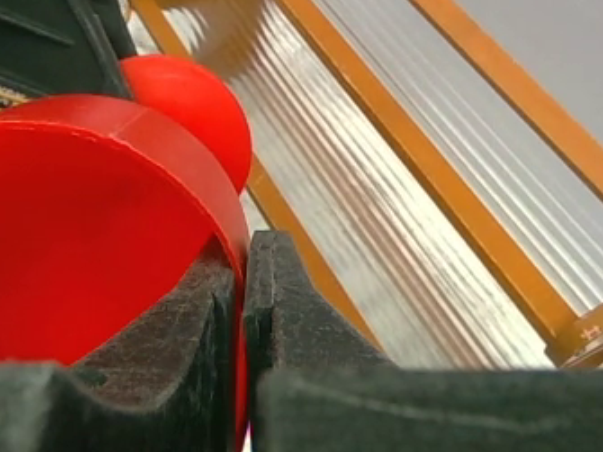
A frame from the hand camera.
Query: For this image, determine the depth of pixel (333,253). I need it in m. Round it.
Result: 0.69 m
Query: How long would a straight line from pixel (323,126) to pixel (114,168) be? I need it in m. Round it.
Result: 0.64 m
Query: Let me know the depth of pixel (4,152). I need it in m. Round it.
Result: 0.14 m
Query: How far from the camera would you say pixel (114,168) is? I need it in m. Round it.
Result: 0.15 m
